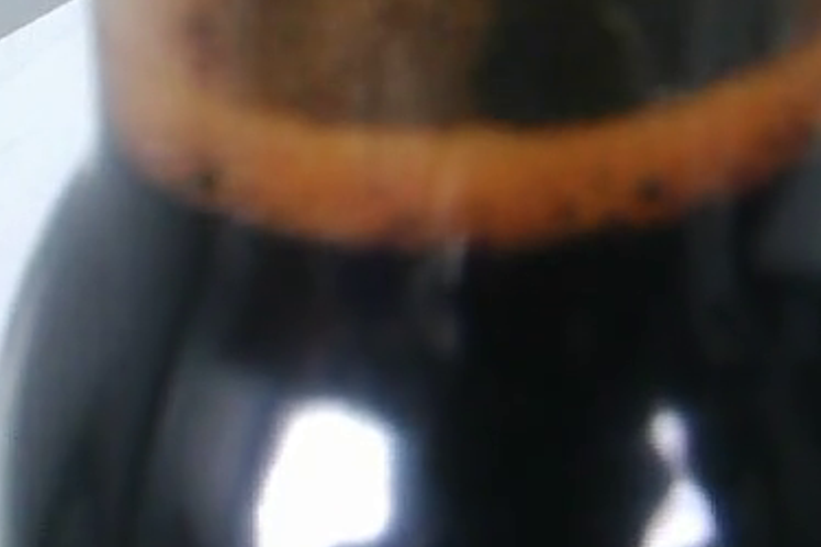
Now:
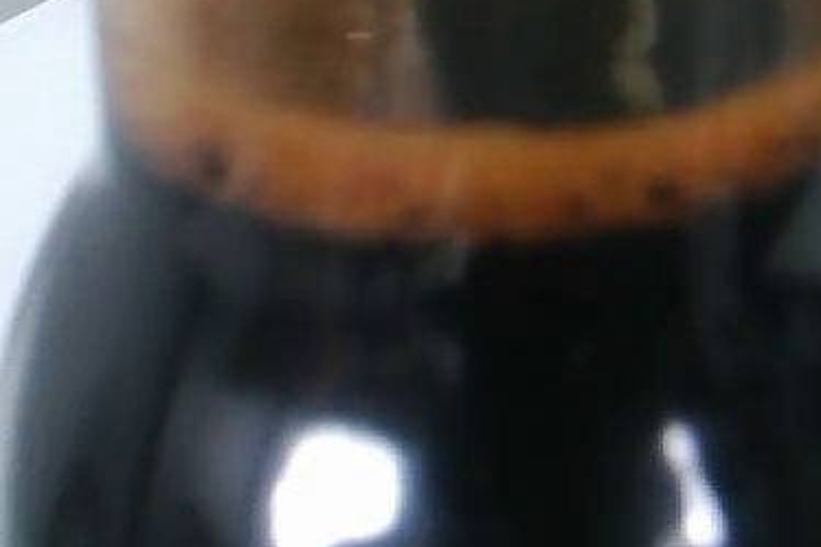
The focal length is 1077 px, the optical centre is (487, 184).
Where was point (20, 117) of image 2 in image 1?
[73, 102]
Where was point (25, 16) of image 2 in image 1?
[75, 2]
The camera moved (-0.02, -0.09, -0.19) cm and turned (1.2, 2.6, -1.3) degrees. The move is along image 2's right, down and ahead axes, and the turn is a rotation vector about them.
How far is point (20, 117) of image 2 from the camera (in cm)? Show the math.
Match in image 1: (73, 102)
Lens distortion: small
Without the rotation = (73, 102) rotated by (-1.2, -2.6, 1.3) degrees = (18, 113)
Disparity in y = 113 - 117 = -4 px, too small to triangulate
Depth by eye: about 40.4 cm
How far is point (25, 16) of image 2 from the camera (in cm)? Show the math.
Match in image 1: (75, 2)
Lens distortion: small
Without the rotation = (75, 2) rotated by (-1.2, -2.6, 1.3) degrees = (24, 12)
Disparity in y = 12 - 16 = -4 px, too small to triangulate
Depth by eye: about 46.4 cm
